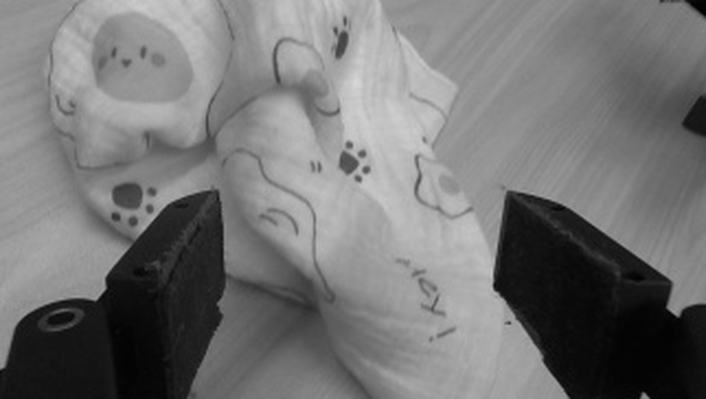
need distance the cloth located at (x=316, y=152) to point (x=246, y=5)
0.054 m
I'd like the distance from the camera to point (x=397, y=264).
0.149 m
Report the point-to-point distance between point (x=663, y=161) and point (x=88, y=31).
0.289 m
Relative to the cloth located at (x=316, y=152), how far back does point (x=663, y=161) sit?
0.138 m
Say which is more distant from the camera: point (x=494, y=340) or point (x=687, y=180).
point (x=687, y=180)
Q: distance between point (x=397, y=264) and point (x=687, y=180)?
0.213 m
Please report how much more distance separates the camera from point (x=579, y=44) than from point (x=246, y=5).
0.151 m
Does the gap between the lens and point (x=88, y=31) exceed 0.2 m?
no
